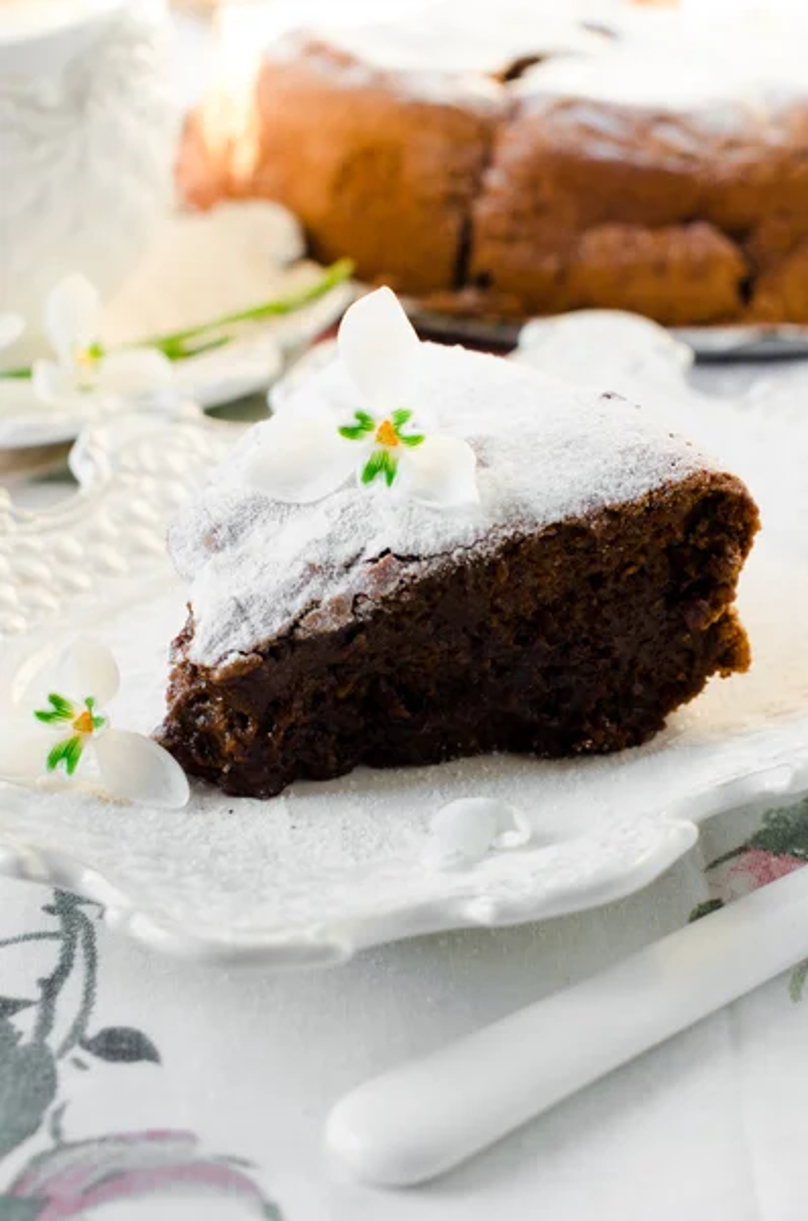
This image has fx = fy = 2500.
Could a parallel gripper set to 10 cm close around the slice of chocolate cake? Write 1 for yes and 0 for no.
1
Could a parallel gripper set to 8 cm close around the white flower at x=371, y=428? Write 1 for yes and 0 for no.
1
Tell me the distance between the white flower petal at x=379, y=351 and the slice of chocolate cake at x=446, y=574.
Approximately 4.4 cm.
